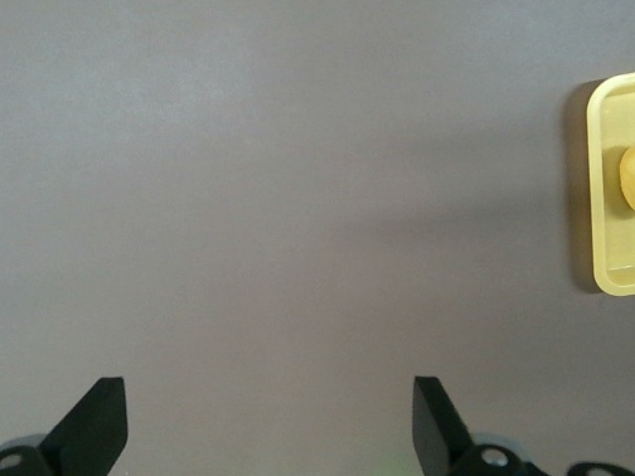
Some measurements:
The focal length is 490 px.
Report the depth value at the surface at <100, 266>. Maybe 625 millimetres.
Please determine whether the surface at <18, 83> is closer to the camera than the surface at <110, 433>. nope
Checking: how far is the surface at <18, 83> from the surface at <17, 368>? 384 millimetres or so.
I want to know how far the surface at <391, 176> is from the camera. Roughly 593 millimetres from the viewpoint.
